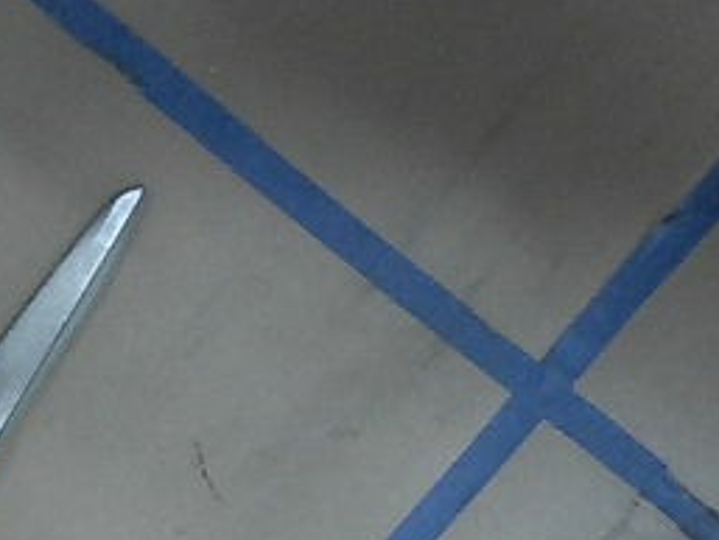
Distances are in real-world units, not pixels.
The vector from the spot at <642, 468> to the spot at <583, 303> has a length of 4 cm.
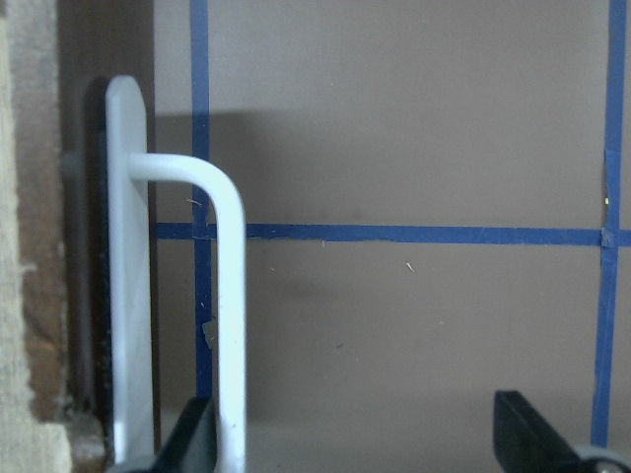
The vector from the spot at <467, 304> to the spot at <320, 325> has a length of 9 cm.
